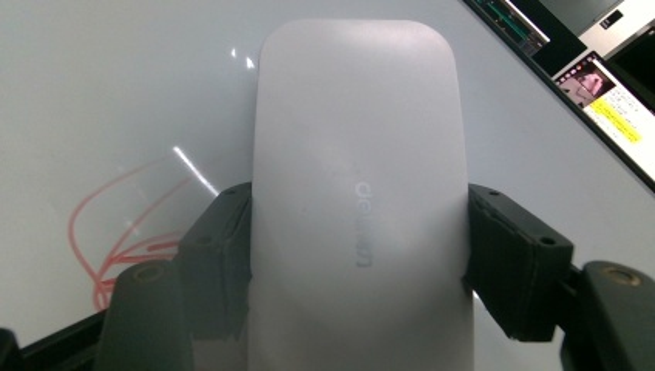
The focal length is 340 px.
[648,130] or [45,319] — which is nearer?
[45,319]

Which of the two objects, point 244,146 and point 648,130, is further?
point 648,130

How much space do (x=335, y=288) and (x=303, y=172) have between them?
3.1 centimetres

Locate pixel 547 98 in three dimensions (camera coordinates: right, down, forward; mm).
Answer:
(87, -34, 132)

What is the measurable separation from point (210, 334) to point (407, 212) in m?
0.055

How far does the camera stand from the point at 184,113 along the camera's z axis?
0.413 feet

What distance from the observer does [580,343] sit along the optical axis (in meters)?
0.062

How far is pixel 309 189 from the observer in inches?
3.51

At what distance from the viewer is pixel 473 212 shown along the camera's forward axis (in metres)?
0.089

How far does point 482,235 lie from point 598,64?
163.4cm

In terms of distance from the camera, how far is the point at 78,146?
123 millimetres

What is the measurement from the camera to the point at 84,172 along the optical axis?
0.121 meters

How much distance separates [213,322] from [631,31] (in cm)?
407.4

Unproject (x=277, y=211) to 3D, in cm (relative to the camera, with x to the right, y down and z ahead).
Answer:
(-1.3, 0.7, 8.9)

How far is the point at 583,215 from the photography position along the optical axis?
0.415 ft

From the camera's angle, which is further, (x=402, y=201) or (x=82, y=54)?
(x=82, y=54)

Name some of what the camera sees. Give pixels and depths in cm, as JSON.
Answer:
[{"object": "eraser", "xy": [359, 203], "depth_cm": 8.8}]

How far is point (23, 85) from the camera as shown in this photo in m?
0.125
